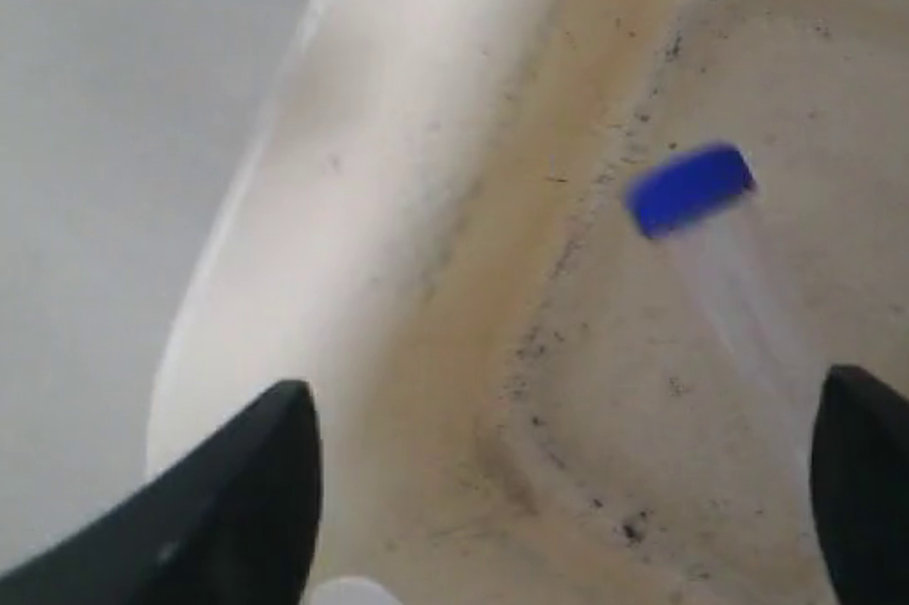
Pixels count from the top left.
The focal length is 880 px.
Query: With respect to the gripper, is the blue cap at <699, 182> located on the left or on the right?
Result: right
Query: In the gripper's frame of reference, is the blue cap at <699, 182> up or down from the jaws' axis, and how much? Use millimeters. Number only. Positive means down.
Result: 32
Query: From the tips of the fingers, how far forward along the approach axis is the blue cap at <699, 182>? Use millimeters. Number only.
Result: 194
